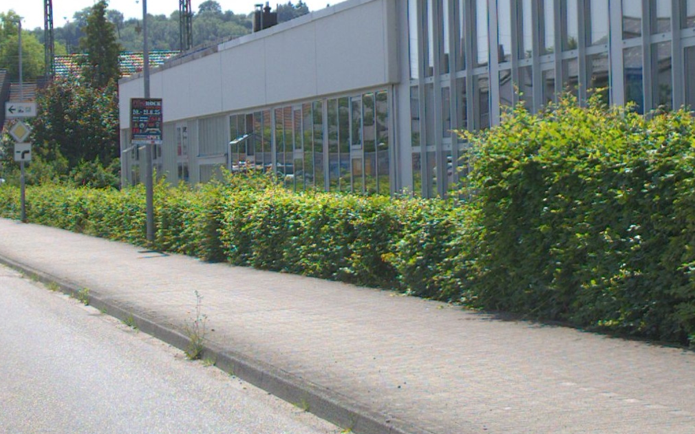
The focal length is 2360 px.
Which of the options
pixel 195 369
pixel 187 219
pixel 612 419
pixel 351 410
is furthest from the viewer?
pixel 187 219

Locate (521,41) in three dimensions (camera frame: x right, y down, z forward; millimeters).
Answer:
(2369, -2363, 32117)

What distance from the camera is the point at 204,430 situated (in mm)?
14359

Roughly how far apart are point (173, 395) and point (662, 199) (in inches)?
156

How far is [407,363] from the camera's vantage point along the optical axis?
55.7 feet

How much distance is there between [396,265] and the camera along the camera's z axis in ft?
87.5

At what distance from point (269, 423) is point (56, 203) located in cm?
5896

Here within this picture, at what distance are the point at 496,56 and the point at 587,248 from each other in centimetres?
1413

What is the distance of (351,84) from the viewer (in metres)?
42.2

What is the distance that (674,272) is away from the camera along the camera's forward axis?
17438 mm

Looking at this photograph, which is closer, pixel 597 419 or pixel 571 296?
pixel 597 419

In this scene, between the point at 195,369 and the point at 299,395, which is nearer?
the point at 299,395

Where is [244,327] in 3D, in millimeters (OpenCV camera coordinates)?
(-951, 1012, 21738)

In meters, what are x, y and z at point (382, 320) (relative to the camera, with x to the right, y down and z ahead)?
(0.32, 0.93, 21.51)

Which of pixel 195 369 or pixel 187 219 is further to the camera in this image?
pixel 187 219

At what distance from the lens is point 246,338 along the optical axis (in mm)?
20369

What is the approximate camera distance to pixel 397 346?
18686 millimetres

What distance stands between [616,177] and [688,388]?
14.8 feet

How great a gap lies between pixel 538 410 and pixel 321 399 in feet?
7.16

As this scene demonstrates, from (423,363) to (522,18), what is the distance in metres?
15.8

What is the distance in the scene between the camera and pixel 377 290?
25.9m

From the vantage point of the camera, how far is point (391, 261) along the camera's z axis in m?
26.8

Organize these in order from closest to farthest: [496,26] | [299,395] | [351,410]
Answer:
1. [351,410]
2. [299,395]
3. [496,26]
